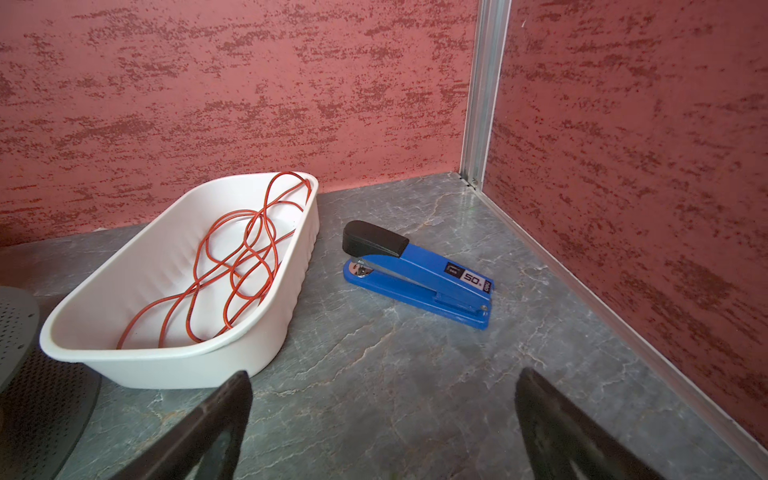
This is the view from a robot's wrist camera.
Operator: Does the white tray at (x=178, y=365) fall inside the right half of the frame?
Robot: no
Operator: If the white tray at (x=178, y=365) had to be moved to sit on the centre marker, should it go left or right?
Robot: right
